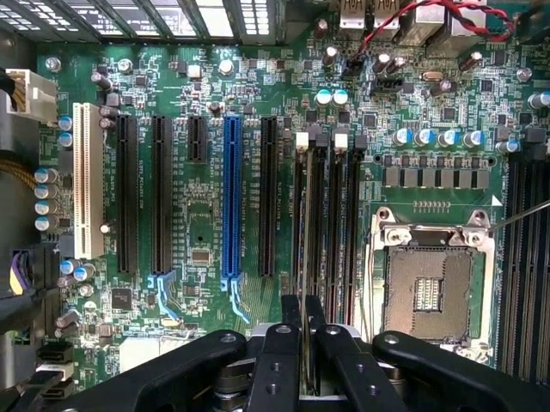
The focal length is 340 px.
Where along the depth axis is the spot at (282, 260), counting from the camera? Answer in a sentence. -> The photo places the spot at (282, 260) at a depth of 200 millimetres.
Taking depth into account, what's the distance between the motherboard at (202, 215) and the spot at (282, 260)? Answer in a sentence. -> The distance of the motherboard at (202, 215) from the spot at (282, 260) is about 54 millimetres.
What is the distance between the camera and the spot at (228, 278)? Answer in a sentence. -> In camera coordinates, the spot at (228, 278) has a depth of 190 millimetres.
Which has the lower depth value, the spot at (349, 243) or the spot at (229, 338)? Answer in a sentence. -> Weighing the spot at (349, 243) against the spot at (229, 338) for camera distance, the nearer is the spot at (229, 338).
Give an estimate of the distance between the spot at (432, 296) and the spot at (349, 243). Answer in a sentence. -> The segment joining the spot at (432, 296) and the spot at (349, 243) has a length of 60 millimetres.
The motherboard at (202, 215) — depth? Answer in a sentence. -> In this image, the depth of the motherboard at (202, 215) is roughly 200 millimetres.
